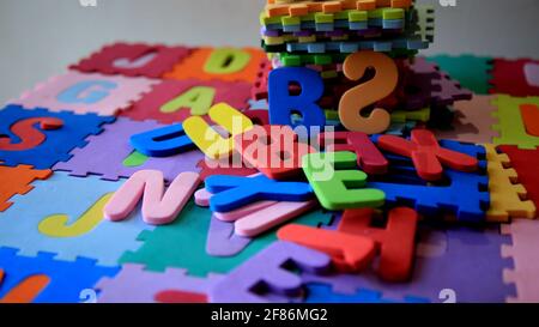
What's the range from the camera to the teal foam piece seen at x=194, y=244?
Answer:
66.6 centimeters
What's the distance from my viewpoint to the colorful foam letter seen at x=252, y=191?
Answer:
69.7 centimeters
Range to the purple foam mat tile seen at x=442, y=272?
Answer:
62.8 centimeters
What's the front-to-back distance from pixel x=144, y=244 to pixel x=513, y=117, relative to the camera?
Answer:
17.7 centimeters
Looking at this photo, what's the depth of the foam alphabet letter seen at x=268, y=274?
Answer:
61.9 centimeters
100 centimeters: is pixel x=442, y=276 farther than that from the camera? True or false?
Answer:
false
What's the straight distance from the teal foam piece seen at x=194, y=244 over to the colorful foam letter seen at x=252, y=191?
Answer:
6.6 centimeters
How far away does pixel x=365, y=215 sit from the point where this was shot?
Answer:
67.4 centimeters
